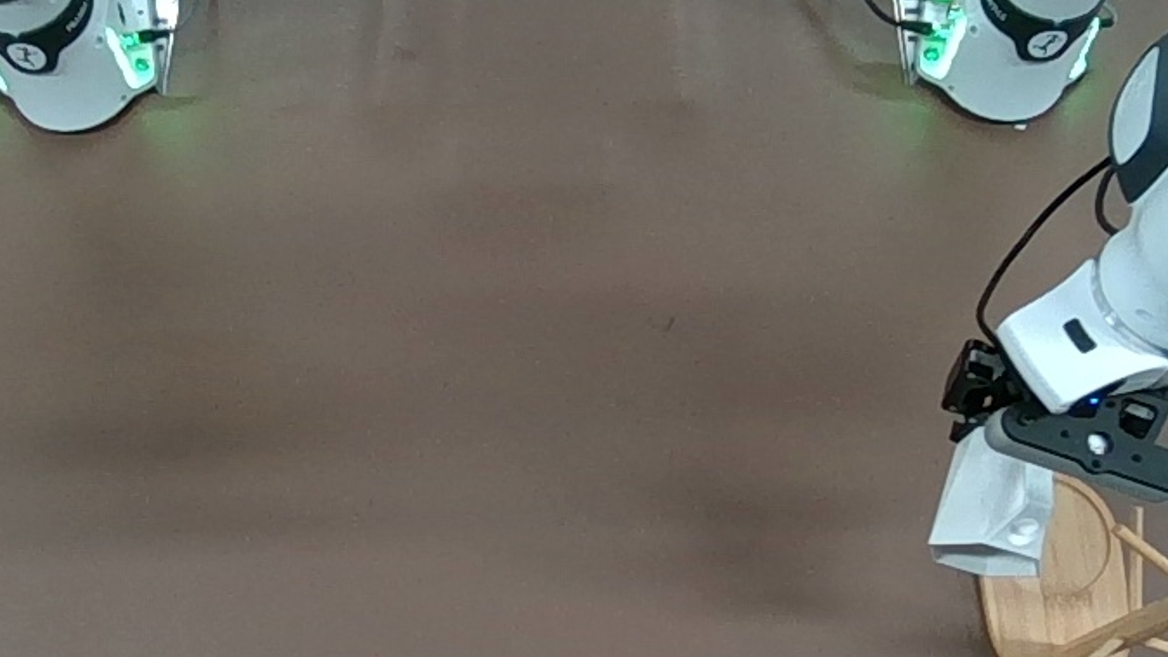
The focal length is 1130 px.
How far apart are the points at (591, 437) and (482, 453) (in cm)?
11.3
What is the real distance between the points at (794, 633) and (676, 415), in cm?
25.0
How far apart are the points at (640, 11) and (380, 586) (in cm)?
74.4
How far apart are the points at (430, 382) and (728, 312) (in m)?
0.326
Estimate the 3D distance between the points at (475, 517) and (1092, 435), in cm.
60.2
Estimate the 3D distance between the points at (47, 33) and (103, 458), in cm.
44.6
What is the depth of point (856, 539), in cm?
111.3
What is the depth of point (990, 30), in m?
1.204
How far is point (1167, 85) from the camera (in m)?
0.602
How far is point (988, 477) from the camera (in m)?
0.816
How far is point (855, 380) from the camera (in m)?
1.171
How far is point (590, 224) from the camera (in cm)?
124.2
